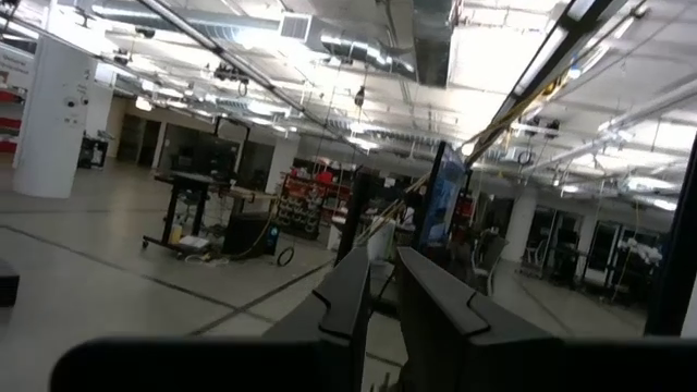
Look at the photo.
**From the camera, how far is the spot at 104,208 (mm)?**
About 5309 mm

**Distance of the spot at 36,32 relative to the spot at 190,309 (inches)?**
About 183.5 in

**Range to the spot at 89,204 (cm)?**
About 534.6 cm

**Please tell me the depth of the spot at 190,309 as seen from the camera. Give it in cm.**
About 293.2 cm

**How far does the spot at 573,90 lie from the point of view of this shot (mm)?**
About 4098 mm

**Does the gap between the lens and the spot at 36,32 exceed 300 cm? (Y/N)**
Y

